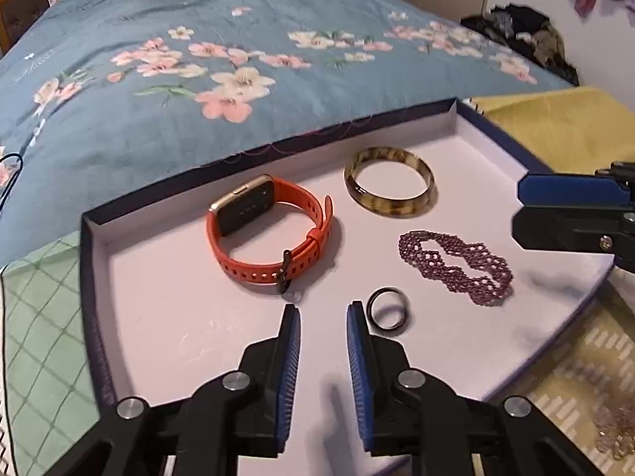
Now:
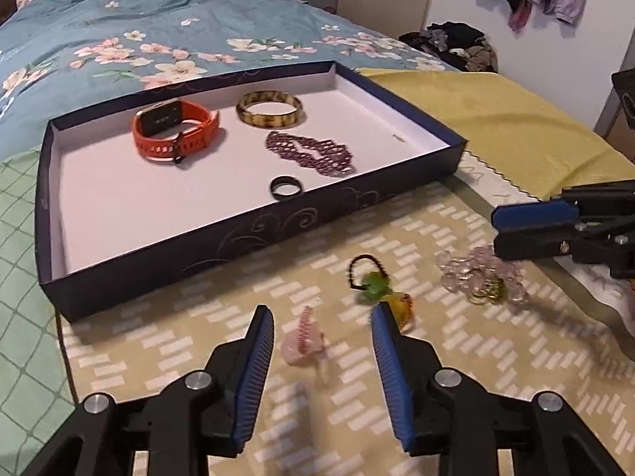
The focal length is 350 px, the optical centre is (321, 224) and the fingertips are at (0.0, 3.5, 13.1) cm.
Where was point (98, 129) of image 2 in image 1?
[154, 216]
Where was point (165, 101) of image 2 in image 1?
[249, 182]
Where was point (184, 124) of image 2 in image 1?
[278, 212]
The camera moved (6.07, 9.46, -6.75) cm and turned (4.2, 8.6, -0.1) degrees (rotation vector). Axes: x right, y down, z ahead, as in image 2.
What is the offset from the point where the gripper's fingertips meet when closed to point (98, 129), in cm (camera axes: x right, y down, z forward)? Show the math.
Same point in image 1: (154, 216)
Lens distortion: too large to triangulate
Depth ≈ 24.9 cm
Right of the camera ≈ -19.3 cm
Down from the camera ≈ -8.2 cm
Offset = (right, down, depth) − fingertips = (-19.3, -8.2, 24.9) − (0.0, 3.5, 13.1) = (-19.3, -11.7, 11.8) cm
Would the fingertips close on that exact spot? no
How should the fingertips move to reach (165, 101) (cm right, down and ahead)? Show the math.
Same point in image 1: (249, 182)
Lens distortion: too large to triangulate
Depth ≈ 25.7 cm
Right of the camera ≈ -13.0 cm
Down from the camera ≈ -10.3 cm
Offset = (right, down, depth) − fingertips = (-13.0, -10.3, 25.7) − (0.0, 3.5, 13.1) = (-13.0, -13.8, 12.6) cm
Would the fingertips close on that exact spot? no
